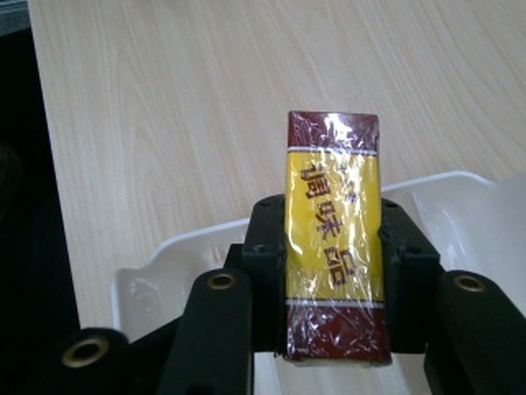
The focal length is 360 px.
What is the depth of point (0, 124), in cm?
39.9
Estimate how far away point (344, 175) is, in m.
0.091
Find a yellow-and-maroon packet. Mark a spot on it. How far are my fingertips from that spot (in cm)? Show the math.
Where the fingertips would meet: pixel (317, 218), depth ≈ 11.2 cm
Yellow-and-maroon packet: pixel (336, 321), depth ≈ 7.9 cm
Ahead = object depth − fingertip depth = 7.9 − 11.2 = -3.3 cm
Right of the fingertips ≈ 0.2 cm
Down from the fingertips ≈ 2.1 cm
Straight-line distance = √(ahead² + right² + down²) = √((-3.3)² + 0.2² + 2.1²) = 3.9 cm
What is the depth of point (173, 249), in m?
0.217
